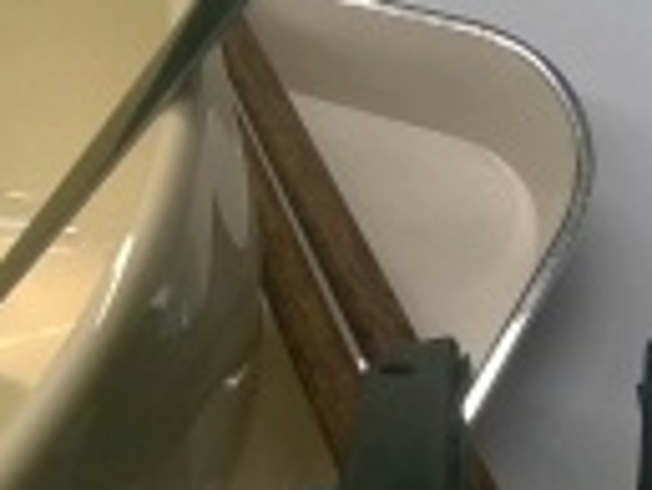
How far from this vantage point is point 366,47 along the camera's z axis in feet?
0.576

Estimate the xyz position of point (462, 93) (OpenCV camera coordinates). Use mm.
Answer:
(21, -23, 168)

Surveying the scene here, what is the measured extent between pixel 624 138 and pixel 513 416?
1.98 inches

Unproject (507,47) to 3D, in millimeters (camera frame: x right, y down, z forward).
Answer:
(26, -28, 158)

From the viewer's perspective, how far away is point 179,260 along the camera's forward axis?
0.090 meters

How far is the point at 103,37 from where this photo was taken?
13.5cm

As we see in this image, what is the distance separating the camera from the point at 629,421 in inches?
5.53

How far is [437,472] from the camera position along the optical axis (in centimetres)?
7.7

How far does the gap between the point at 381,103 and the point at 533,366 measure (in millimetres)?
53

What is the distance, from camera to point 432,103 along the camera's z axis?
0.569 ft

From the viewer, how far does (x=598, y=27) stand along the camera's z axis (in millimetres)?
184

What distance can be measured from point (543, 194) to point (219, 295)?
7.0 centimetres

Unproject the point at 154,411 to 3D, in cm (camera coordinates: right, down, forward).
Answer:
(-1.4, 1.4, 9.3)

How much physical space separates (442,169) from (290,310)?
0.125ft

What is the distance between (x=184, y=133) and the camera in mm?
91

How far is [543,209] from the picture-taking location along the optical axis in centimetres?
15.8
